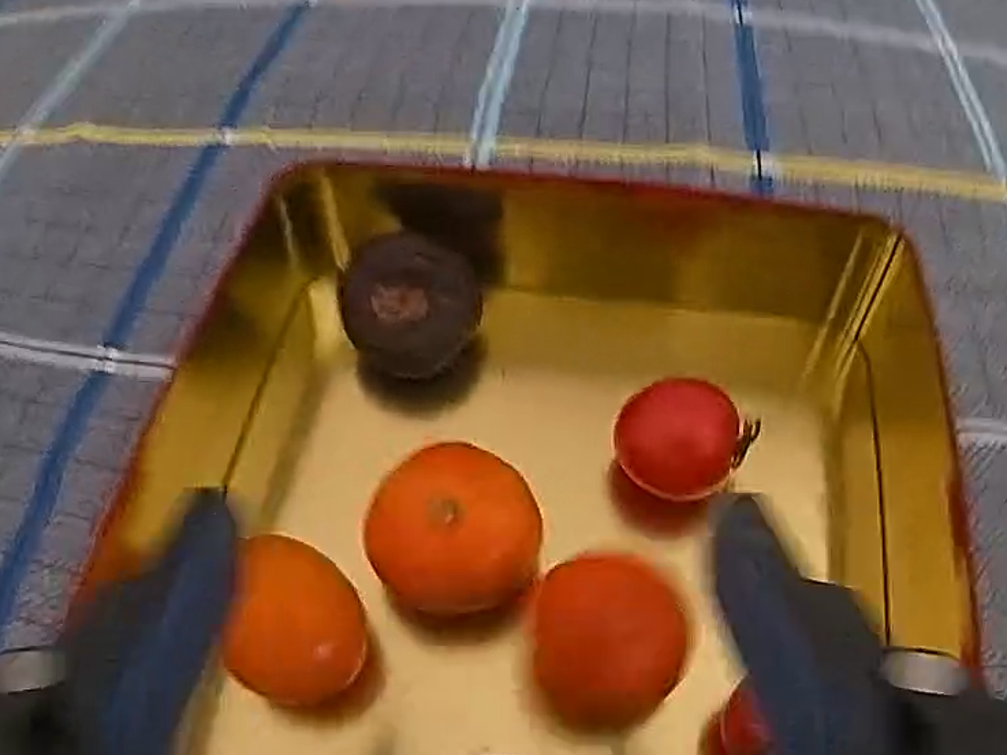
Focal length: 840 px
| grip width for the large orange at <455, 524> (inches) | 1.6 |
